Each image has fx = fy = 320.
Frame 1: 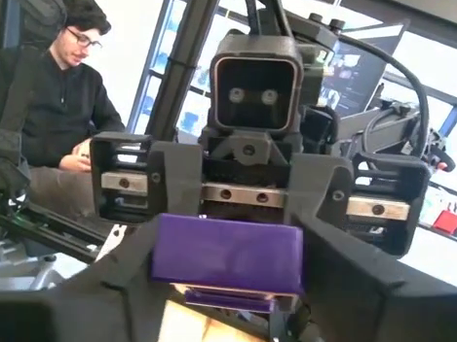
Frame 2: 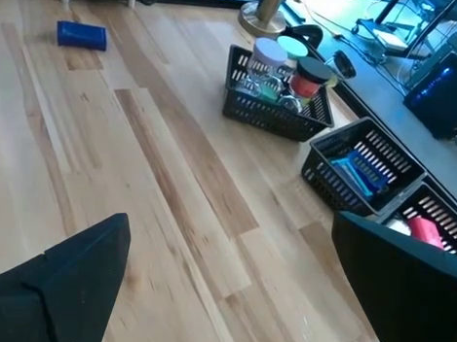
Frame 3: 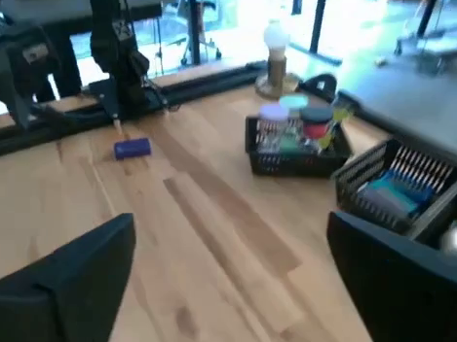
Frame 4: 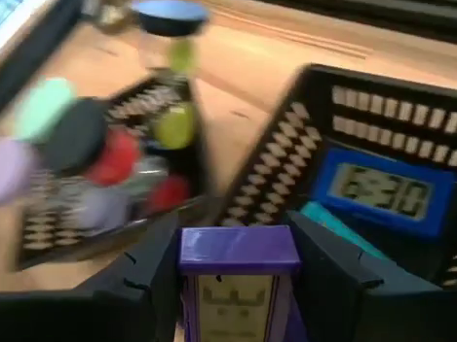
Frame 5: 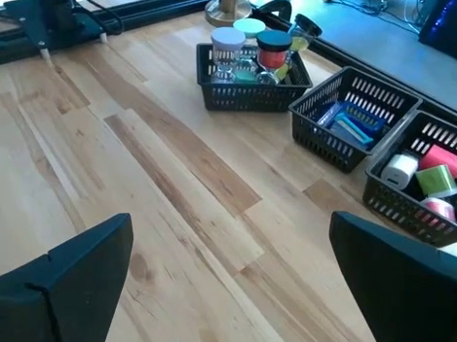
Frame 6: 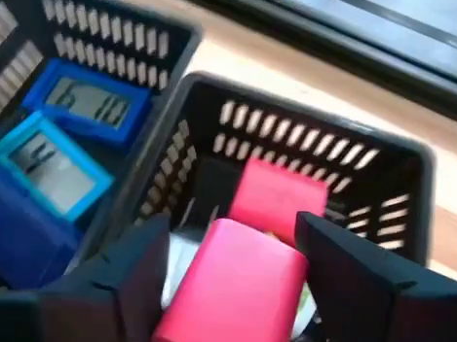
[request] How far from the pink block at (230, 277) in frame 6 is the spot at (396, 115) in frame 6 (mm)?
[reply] Estimated: 184 mm.
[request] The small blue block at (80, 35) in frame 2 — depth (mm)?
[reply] Estimated at 403 mm.
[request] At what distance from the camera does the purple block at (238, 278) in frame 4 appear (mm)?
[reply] The camera is 82 mm from the purple block at (238, 278) in frame 4.
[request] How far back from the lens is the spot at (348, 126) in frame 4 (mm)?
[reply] 194 mm or so.
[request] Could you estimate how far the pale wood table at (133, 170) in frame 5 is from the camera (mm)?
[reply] Close to 374 mm.
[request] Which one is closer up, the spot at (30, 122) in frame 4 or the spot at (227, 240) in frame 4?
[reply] the spot at (227, 240) in frame 4
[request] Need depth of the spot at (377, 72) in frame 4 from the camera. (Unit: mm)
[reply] It's about 227 mm away.
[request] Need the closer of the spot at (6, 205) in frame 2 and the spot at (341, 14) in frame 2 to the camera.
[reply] The spot at (6, 205) in frame 2 is closer to the camera.
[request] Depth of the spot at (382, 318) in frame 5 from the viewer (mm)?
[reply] Around 84 mm.
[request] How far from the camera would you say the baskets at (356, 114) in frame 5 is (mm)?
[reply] 462 mm or so.
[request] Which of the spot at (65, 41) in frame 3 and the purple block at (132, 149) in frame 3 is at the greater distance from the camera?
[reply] That's the spot at (65, 41) in frame 3.
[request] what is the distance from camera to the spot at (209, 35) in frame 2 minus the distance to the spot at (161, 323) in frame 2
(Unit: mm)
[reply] Just about 305 mm.
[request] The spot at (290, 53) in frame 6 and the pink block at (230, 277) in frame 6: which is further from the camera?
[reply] My answer is the spot at (290, 53) in frame 6.
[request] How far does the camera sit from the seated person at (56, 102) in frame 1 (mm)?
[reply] Somewhere near 1154 mm.
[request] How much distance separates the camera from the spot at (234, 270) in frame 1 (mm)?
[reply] Somewhere near 75 mm.
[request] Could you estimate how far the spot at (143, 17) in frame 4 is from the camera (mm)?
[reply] 174 mm or so.
